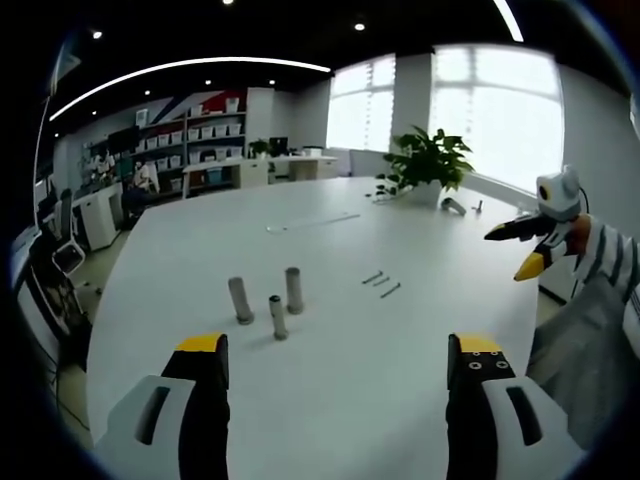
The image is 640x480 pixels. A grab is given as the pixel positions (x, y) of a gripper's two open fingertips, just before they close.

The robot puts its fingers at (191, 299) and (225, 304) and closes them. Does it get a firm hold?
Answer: No

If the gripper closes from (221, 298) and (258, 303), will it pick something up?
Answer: Yes

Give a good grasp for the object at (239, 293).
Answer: [[220, 299], [259, 301]]

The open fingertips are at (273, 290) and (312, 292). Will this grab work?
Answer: Yes

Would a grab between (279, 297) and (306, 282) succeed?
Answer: Yes

